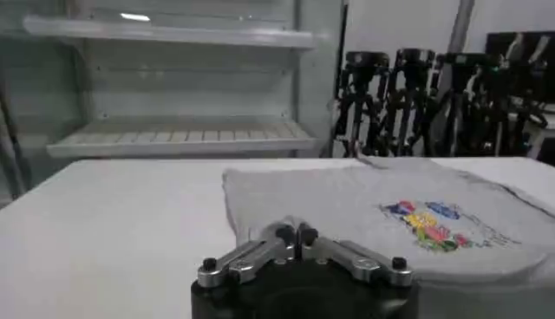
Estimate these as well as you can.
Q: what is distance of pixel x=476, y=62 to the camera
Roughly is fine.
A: roughly 51in
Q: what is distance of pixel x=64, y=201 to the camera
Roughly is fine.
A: roughly 19in
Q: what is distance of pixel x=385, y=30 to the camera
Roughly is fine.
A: roughly 65in
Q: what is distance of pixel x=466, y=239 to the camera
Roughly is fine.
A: roughly 17in
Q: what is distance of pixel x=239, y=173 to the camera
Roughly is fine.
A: roughly 24in
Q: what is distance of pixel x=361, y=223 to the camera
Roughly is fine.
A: roughly 18in
